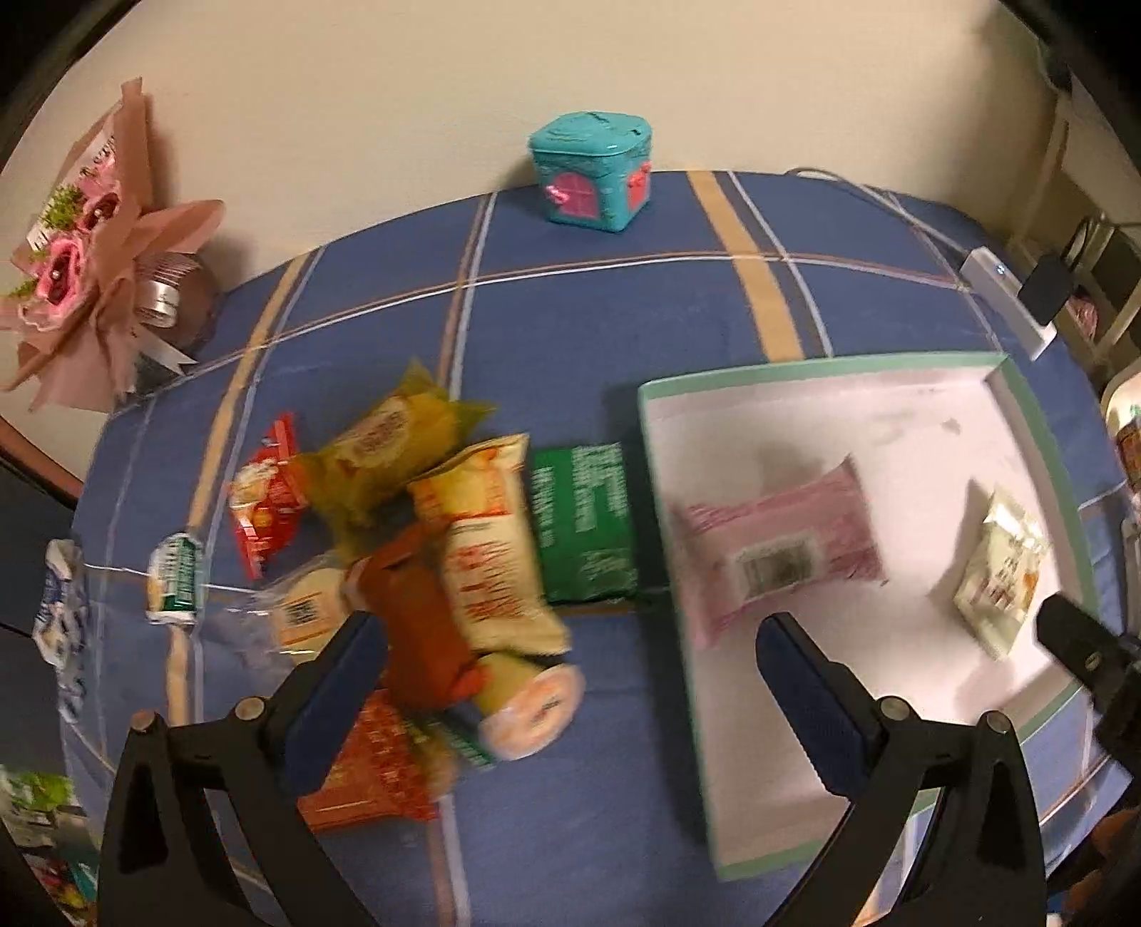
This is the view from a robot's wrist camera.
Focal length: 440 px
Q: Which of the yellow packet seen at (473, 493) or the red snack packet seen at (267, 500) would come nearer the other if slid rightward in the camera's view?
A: the red snack packet
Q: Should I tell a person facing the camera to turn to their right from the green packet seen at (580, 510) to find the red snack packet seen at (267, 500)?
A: yes
